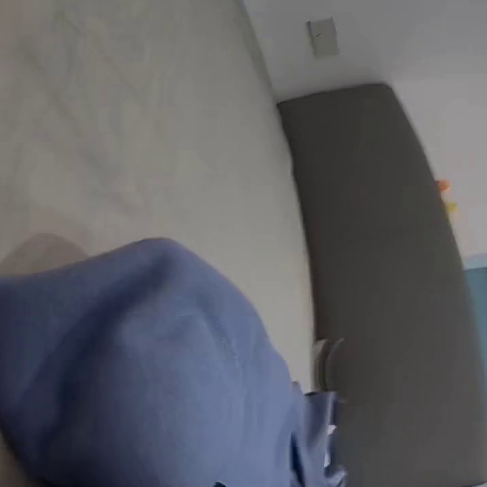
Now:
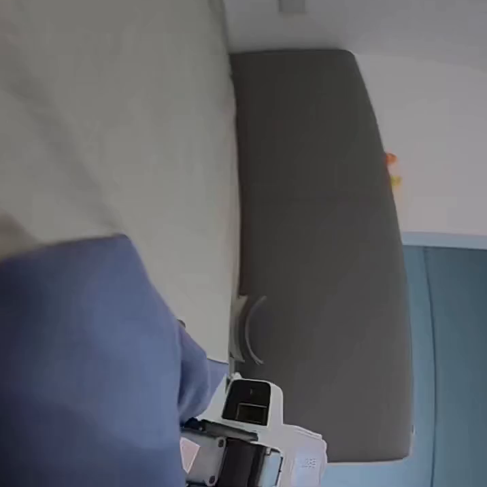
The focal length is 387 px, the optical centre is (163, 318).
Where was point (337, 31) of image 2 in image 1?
[371, 65]
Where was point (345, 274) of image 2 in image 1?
[415, 307]
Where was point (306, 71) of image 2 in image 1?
[350, 111]
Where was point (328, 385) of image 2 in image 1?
[410, 417]
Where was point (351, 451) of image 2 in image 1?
[433, 481]
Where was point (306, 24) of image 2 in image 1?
[342, 65]
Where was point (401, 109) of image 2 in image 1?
[445, 134]
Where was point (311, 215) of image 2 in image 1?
[377, 254]
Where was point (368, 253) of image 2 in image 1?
[435, 283]
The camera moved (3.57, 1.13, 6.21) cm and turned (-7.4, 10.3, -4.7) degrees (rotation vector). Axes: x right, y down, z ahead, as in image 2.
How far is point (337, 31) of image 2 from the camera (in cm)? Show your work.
Same point in image 1: (371, 65)
Lens distortion: too large to triangulate
Depth by eye ≈ 112.6 cm
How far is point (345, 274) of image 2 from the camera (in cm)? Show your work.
Same point in image 1: (415, 307)
Lens distortion: too large to triangulate
Depth by eye ≈ 99.7 cm
